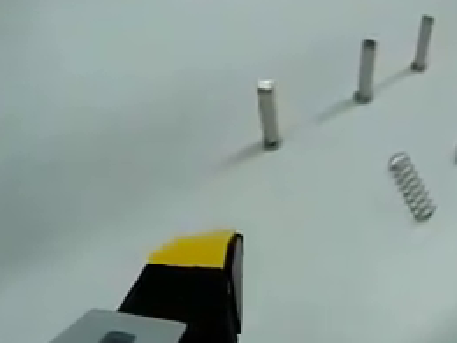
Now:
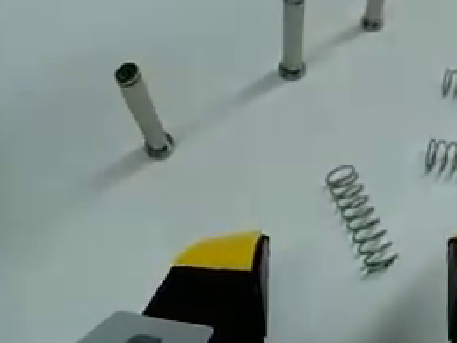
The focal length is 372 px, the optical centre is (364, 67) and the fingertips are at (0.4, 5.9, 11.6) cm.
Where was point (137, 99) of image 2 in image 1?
[270, 105]
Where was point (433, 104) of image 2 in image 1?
out of view
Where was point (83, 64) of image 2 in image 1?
[184, 89]
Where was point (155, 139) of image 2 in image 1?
[272, 135]
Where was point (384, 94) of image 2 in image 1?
[427, 113]
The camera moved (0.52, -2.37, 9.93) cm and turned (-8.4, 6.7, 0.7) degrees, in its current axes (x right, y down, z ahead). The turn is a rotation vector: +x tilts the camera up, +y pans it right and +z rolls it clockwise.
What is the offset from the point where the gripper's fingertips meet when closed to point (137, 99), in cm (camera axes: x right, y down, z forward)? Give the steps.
Match in image 1: (270, 105)
Lens distortion: too large to triangulate
Estimated depth: about 14.1 cm
Right of the camera: about -9.9 cm
Down from the camera: about 1.4 cm
From the fingertips = (right, down, depth) - fingertips = (-9.9, 1.4, 14.1) - (0.4, 5.9, 11.6) = (-10.3, -4.5, 2.5) cm
Between the fingers? no
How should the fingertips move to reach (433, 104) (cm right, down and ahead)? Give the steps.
Match in image 1: out of view, so can't triangulate
Estimated depth: about 22.8 cm
Right of the camera = (x - centre x) * depth / focal length = (433 - 364) * 22.8 / 372 = 4.2 cm
Down from the camera = (y - centre y) * depth / focal length = (104 - 67) * 22.8 / 372 = 2.3 cm
From the fingertips = (right, down, depth) - fingertips = (4.2, 2.3, 22.8) - (0.4, 5.9, 11.6) = (3.8, -3.6, 11.2) cm
Between the fingers? no
